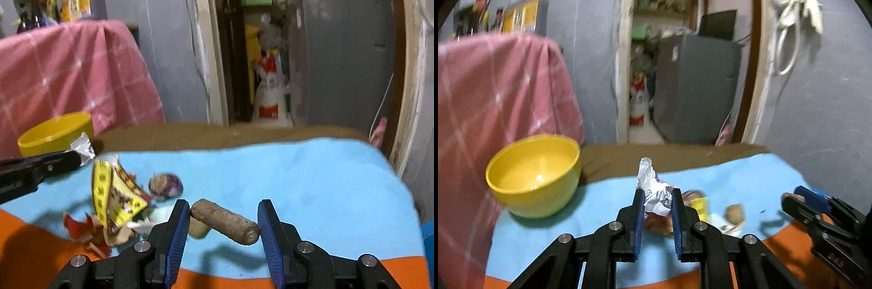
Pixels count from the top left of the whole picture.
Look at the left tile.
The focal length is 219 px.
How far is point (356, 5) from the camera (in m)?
0.70
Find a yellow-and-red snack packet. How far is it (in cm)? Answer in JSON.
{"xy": [116, 202], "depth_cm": 16.7}
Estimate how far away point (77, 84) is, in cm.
39.2
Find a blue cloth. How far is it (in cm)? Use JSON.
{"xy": [312, 182], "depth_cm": 17.4}
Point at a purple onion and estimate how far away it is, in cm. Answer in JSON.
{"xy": [166, 186], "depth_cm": 21.2}
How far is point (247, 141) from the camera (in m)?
0.26
